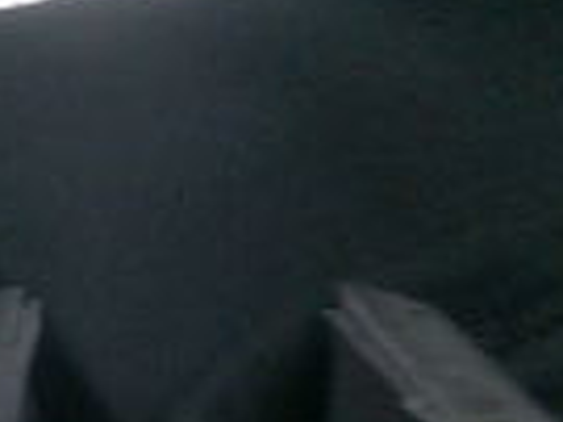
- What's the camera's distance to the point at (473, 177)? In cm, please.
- 15.2 centimeters
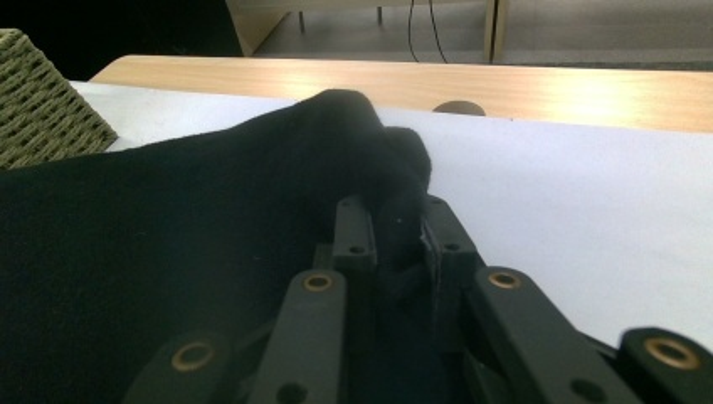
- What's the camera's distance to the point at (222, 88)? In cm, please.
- 45.1 centimeters
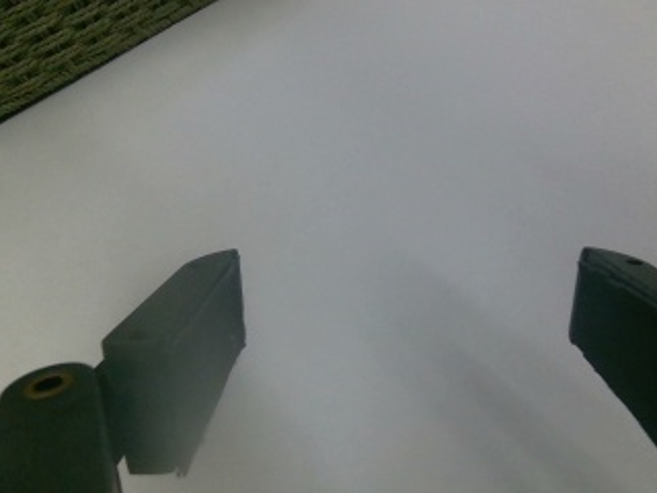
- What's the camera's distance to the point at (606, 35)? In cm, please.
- 22.7 centimeters
